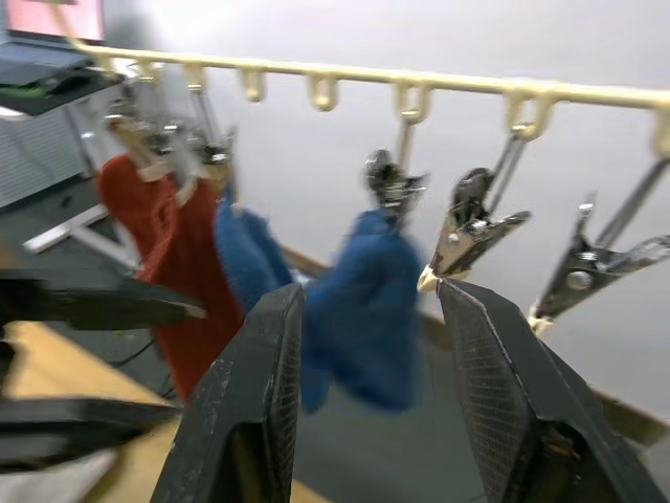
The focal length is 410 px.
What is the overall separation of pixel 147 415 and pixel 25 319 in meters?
0.08

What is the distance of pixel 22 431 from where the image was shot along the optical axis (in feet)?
0.41

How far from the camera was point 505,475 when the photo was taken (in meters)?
0.07

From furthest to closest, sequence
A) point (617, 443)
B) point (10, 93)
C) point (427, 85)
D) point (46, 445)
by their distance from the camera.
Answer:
1. point (10, 93)
2. point (427, 85)
3. point (46, 445)
4. point (617, 443)

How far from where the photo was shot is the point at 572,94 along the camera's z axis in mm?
171

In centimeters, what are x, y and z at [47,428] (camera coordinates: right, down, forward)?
(-8.9, 5.5, 12.5)

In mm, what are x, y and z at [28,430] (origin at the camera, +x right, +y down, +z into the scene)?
(-95, 56, 125)

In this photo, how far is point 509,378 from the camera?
67 mm

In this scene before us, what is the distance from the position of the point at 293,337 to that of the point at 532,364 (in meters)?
0.04

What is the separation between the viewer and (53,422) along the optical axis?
12.5 cm

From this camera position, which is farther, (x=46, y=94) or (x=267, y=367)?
(x=46, y=94)

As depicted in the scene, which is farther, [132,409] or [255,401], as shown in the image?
[132,409]

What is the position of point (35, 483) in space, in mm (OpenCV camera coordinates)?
(-212, 166, 285)

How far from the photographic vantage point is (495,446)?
7.1cm

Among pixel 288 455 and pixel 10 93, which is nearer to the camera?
pixel 288 455

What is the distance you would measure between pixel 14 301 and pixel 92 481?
0.21m

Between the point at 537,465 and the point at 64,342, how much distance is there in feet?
1.36

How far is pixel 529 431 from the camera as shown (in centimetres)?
6.1

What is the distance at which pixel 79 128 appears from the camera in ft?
3.28

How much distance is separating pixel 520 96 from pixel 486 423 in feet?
0.51

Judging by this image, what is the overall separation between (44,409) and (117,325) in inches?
1.65

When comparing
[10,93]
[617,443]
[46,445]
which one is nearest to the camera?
[617,443]

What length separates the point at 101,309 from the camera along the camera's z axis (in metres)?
0.16
